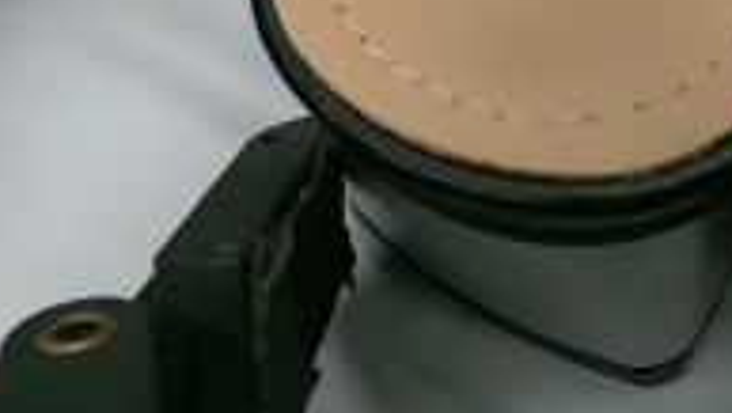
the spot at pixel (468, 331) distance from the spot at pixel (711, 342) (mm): 30
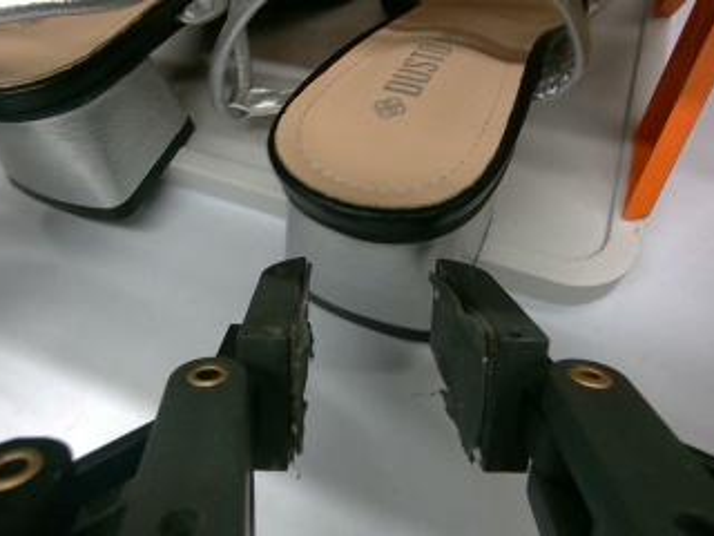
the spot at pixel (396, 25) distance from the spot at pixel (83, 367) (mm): 137
